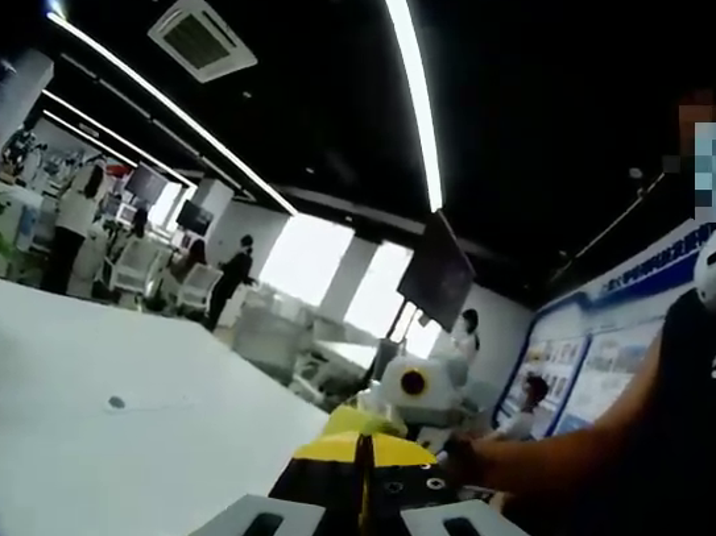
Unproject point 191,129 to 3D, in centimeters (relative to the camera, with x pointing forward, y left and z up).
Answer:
(387.0, 291.8, 255.5)

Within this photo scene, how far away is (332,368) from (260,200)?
193.81 inches

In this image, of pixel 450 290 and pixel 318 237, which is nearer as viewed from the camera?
pixel 450 290

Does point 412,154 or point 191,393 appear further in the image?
point 412,154

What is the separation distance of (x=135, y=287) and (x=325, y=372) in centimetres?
206.2

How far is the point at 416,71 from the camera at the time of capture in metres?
1.32

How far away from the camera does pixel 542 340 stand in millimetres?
3095

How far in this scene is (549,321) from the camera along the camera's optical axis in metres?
3.17

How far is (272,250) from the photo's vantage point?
5780 millimetres

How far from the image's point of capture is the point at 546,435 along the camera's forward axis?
5.528 feet

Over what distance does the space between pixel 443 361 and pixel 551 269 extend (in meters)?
4.26

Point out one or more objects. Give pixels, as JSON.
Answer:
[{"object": "block", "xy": [352, 420]}]

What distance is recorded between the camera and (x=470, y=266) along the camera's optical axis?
1.33m

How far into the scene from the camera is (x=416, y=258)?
973mm

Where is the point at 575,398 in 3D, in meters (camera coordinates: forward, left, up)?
(1.577, -1.789, -1.001)

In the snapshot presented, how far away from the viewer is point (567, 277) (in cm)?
300.4

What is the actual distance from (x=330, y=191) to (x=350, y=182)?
2.204 feet

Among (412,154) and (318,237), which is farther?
(318,237)
